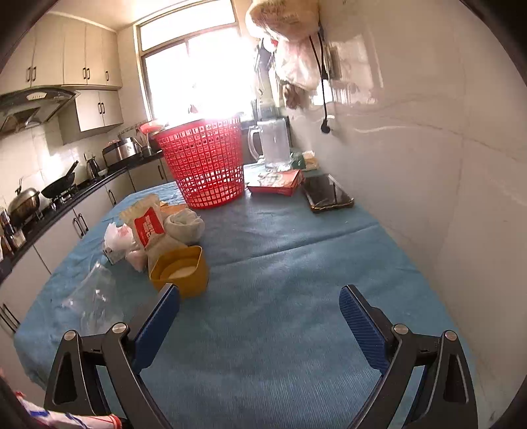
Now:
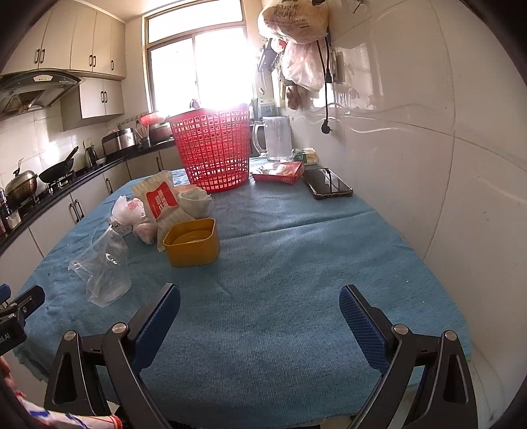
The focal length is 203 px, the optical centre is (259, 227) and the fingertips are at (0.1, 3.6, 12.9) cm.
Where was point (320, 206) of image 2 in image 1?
[318, 221]
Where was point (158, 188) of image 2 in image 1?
[145, 214]
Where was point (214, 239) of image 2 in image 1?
[201, 271]
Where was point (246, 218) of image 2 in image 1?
[239, 240]
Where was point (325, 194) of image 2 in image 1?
[324, 207]
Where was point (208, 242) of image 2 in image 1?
[193, 275]
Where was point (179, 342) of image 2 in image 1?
[165, 381]
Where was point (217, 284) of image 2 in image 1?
[204, 321]
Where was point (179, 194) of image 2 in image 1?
[168, 217]
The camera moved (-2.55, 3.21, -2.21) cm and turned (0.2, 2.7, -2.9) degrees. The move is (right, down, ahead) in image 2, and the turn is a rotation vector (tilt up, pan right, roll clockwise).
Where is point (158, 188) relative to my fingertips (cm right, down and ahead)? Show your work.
Same point in image 1: (145, 214)
Lens distortion: too large to triangulate
Depth by eye: about 28.5 cm
Right of the camera: about -15.9 cm
Down from the camera: about -6.1 cm
Offset = (right, down, depth) - fingertips = (-15.9, -6.1, 28.5) - (0.1, 3.6, 12.9) = (-16.0, -9.7, 15.6) cm
Between the fingers? no
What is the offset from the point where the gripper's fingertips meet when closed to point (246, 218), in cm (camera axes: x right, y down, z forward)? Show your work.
Same point in image 1: (239, 240)
Lens distortion: small
With the camera's turn undone = (239, 240) rotated by (-0.2, -2.7, 2.9) degrees = (229, 240)
Disparity in y = 240 - 218 = 22 px
Pixels from centre = 240 - 227 = 13 px
Depth = (focal length * move down - pixels from centre * move ahead) / disparity = (203 * 3.21 - 13 * (-2.21)) / 22 = (651.63 - (-28.73)) / 22 = 680.36 / 22 = 30.9 cm
Right of the camera = (x - centre x) * depth / focal length = (246 - 259) * 30.9 / 203 = -2.0 cm
Down from the camera = (y - centre y) * depth / focal length = (218 - 227) * 30.9 / 203 = -1.4 cm
Offset = (right, down, depth) - fingertips = (-2.0, -1.4, 30.9) - (0.1, 3.6, 12.9) = (-2.1, -5.0, 18.0) cm
Between the fingers? no
